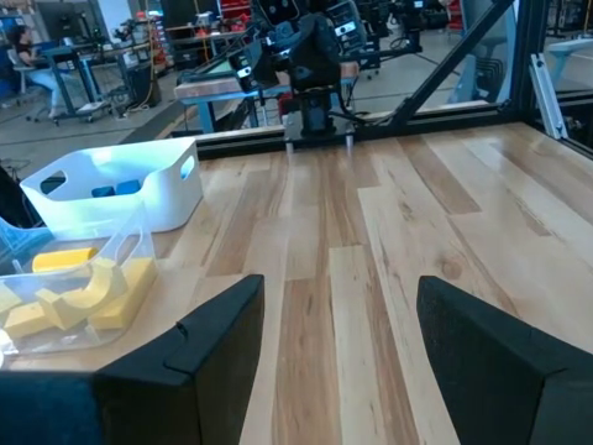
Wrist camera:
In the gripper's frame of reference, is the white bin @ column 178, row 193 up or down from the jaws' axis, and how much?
Down by 77 millimeters.
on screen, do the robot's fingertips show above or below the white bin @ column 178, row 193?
Below.
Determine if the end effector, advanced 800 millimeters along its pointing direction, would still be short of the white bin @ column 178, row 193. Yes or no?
No.
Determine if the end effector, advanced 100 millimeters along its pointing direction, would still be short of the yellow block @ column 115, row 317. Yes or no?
Yes.
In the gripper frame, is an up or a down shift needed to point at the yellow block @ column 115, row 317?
Down.
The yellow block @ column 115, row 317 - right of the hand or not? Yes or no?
No.
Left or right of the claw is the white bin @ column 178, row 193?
Left.
